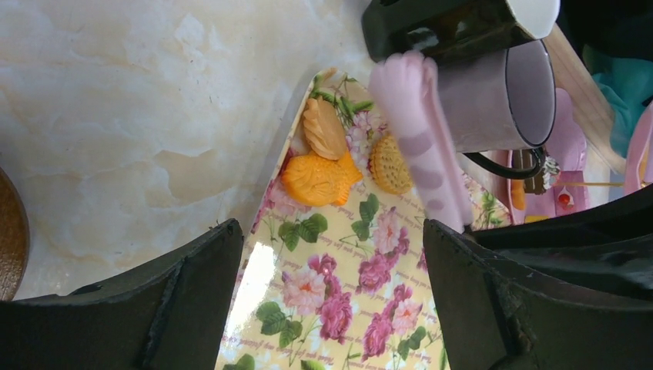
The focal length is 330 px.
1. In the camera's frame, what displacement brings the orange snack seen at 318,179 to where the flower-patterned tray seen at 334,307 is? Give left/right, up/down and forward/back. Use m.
Right 0.010 meters, down 0.090 meters and forward 0.028 meters
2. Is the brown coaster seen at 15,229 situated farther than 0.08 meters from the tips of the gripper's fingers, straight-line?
Yep
